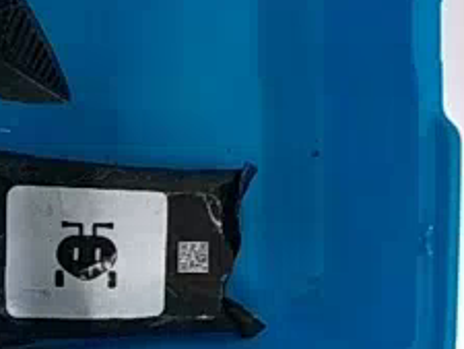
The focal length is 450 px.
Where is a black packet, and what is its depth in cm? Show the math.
Position in the image: (97, 244)
Endpoints: (105, 335), (109, 165)
Size in pixels = √((109 - 105)² + (335 - 165)²) = 170 px
True size ≈ 7.3 cm
Depth = focal length · true size / size in pixels = 450 · 7.3 / 170 = 19.3 cm
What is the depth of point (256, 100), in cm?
24.0
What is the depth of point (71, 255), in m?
0.188
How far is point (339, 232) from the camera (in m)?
0.239
